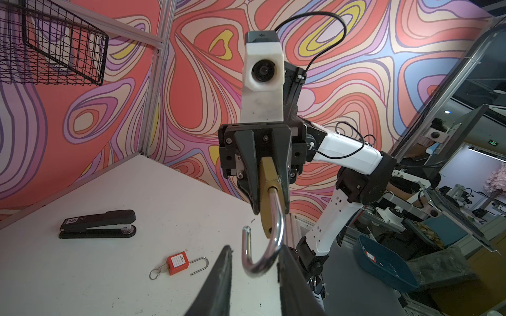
- Determine the physical width of the black stapler. Answer in mm. Number only.
= 59
- What's the depth to the black stapler, in mm? Number only.
= 458
